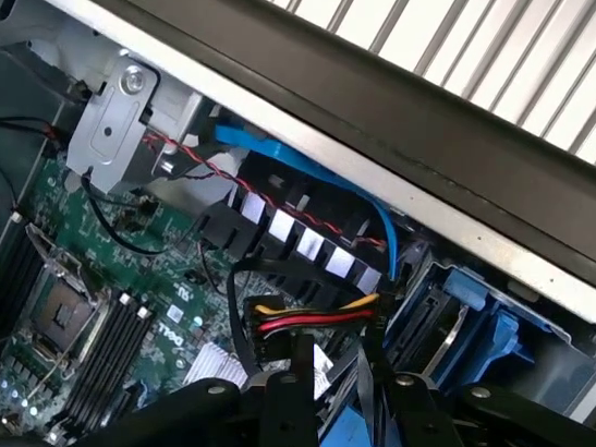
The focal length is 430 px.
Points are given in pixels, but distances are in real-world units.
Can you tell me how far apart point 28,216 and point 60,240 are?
41 mm

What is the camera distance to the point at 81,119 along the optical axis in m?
0.290

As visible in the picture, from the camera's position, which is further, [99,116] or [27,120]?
[27,120]

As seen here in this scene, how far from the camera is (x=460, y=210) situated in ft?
0.519

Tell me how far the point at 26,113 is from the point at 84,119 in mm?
101

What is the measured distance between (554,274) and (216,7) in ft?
0.563

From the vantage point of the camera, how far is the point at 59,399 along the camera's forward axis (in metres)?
0.400

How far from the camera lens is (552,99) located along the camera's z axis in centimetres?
30.1

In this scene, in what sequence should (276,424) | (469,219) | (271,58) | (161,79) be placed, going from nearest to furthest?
(276,424) → (469,219) → (271,58) → (161,79)

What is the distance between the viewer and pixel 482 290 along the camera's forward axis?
16.8 cm

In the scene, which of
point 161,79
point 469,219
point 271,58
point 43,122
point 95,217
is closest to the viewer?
point 469,219

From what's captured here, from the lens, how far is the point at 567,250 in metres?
0.147

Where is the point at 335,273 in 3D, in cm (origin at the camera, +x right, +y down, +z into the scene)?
(2.1, 2.9, 24.7)

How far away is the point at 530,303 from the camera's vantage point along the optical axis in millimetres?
164

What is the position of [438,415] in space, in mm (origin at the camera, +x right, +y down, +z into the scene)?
(30, 41, 89)

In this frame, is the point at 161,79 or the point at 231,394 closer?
the point at 231,394

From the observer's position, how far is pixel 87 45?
29.0 cm

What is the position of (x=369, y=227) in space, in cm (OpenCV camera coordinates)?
(3.9, 0.2, 23.2)

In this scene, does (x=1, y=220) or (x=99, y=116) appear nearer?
(x=99, y=116)

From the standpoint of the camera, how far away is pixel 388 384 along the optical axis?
0.109 metres

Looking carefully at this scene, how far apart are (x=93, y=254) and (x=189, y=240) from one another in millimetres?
100

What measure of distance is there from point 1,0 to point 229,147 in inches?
6.37

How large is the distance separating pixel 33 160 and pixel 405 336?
14.70 inches
